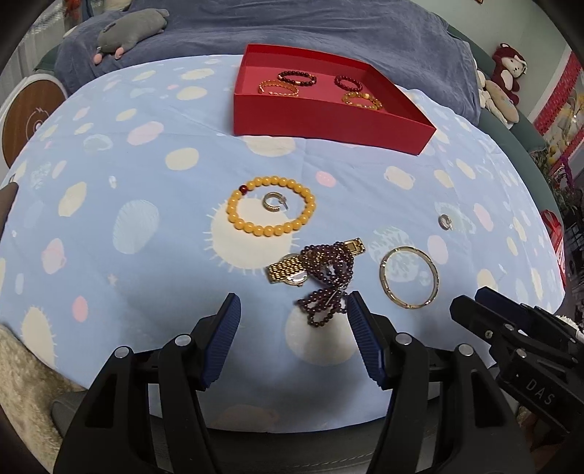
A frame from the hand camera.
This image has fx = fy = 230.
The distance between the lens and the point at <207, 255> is 147 mm.
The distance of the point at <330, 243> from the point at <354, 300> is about 66 mm.
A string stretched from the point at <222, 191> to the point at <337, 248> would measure 101 mm.
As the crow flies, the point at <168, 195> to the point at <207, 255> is 66 mm.
